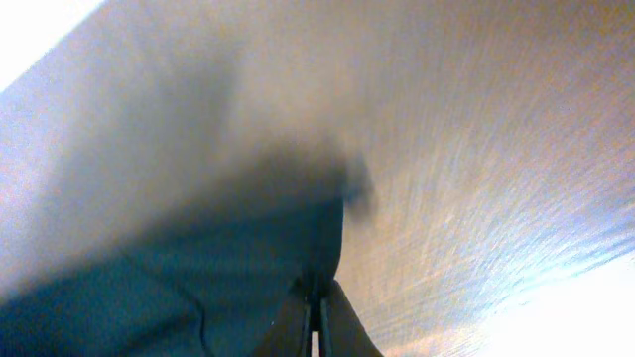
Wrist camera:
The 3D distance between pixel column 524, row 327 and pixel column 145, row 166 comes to 29.6 cm.
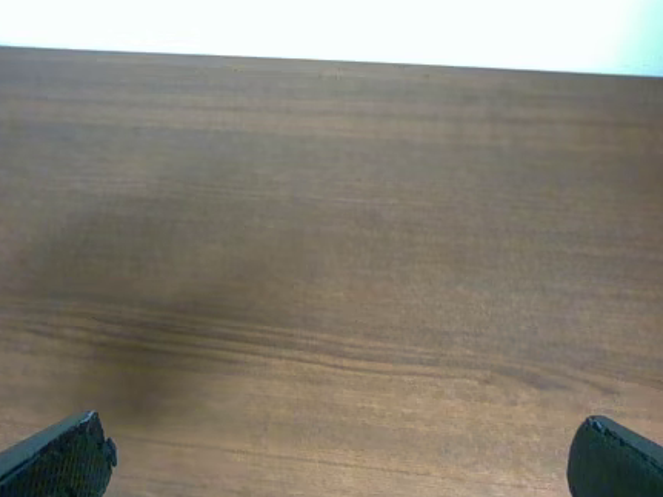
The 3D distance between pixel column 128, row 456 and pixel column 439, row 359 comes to 24.1 cm.
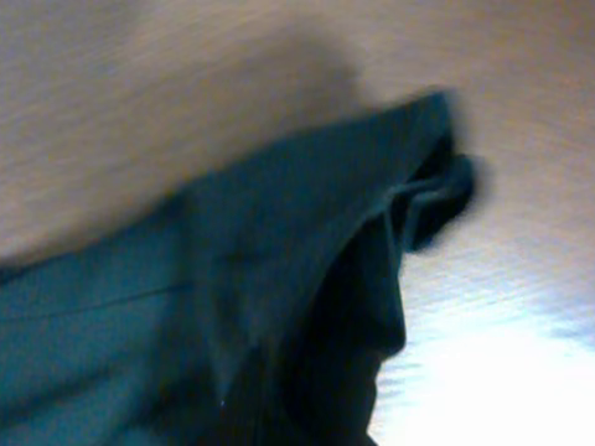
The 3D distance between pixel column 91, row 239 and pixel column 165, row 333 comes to 6.2 cm.
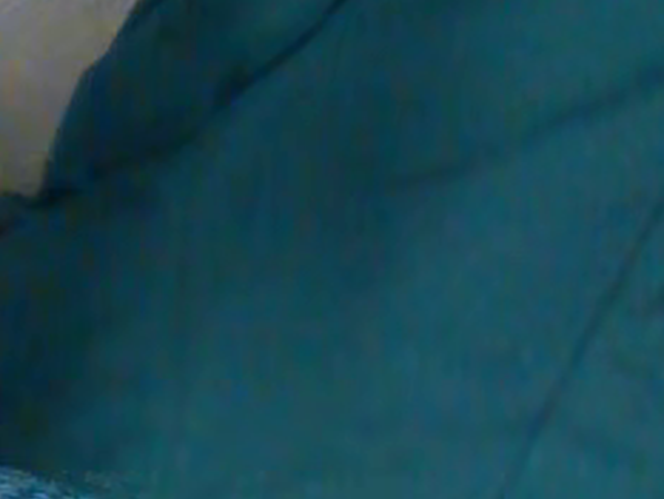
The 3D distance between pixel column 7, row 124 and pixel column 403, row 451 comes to 20.8 cm.
